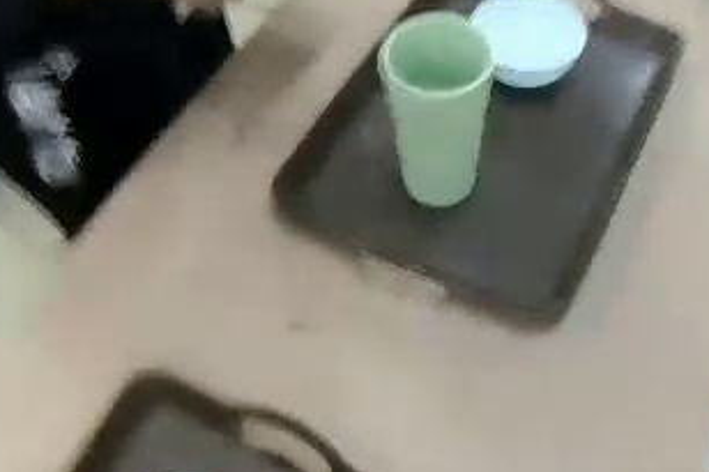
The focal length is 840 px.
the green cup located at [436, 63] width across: 8.1 centimetres
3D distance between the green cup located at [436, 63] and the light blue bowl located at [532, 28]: 17.0 centimetres
